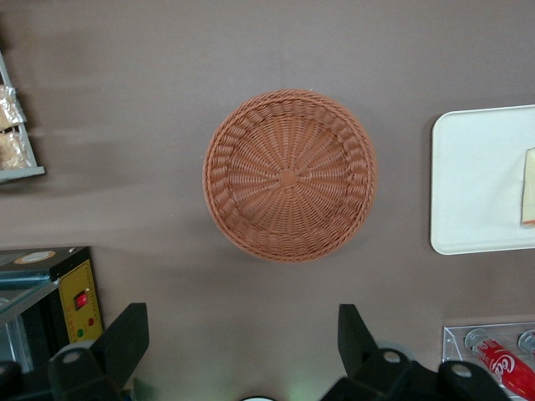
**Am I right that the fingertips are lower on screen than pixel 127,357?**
No.

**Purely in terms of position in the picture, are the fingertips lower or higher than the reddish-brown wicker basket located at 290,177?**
Lower.

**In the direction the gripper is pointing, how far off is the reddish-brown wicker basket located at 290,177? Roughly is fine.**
~429 mm.

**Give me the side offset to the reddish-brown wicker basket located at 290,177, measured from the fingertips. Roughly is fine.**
52 mm to the right.

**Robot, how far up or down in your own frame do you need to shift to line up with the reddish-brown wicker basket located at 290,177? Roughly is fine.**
31 mm up.

